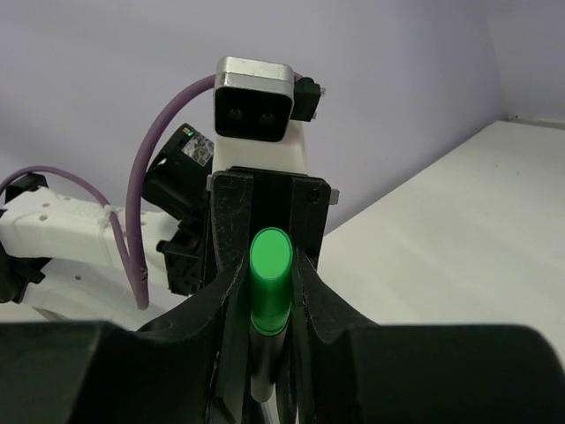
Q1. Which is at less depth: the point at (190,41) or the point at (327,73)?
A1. The point at (190,41) is closer to the camera.

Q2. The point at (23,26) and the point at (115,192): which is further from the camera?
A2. The point at (115,192), I'd say.

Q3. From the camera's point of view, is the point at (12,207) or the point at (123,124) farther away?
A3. Farther: the point at (123,124)

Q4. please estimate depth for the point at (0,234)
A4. Roughly 32.6 centimeters from the viewpoint.

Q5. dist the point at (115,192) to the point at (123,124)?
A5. Around 12.2 centimeters.

